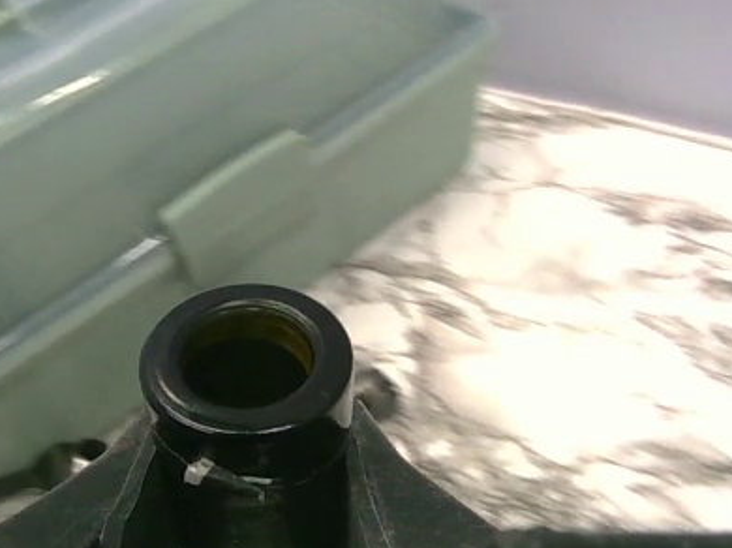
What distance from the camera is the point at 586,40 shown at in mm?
569

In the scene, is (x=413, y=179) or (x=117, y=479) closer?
(x=117, y=479)

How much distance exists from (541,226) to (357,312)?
140 mm

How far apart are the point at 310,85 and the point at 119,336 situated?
6.79 inches

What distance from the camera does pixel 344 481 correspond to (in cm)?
11.5

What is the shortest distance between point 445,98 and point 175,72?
0.191 meters

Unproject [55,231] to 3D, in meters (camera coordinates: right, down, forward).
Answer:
(-0.151, -0.021, 0.346)

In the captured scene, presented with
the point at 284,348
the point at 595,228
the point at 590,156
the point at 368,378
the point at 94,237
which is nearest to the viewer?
the point at 284,348

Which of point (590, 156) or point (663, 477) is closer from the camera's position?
point (663, 477)

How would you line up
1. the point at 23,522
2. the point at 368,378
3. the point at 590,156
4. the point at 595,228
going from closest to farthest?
the point at 23,522 → the point at 368,378 → the point at 595,228 → the point at 590,156

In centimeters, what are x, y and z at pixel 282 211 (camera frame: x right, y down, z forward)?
(-4.7, -3.5, 41.5)

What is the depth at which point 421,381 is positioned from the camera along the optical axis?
1.443 ft

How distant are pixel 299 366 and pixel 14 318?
0.291 m

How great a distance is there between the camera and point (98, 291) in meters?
0.365

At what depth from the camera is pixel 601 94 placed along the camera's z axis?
591 millimetres

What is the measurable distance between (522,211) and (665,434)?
7.39 inches

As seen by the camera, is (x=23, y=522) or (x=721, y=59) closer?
(x=23, y=522)

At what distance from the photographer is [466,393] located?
43.0 cm

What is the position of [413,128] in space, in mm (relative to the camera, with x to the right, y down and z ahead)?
(29, -90, 471)

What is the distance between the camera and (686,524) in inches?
14.39

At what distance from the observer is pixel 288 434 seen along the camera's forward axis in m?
0.097

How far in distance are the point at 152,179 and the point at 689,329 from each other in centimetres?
31.5

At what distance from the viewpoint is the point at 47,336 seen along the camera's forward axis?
1.155 ft
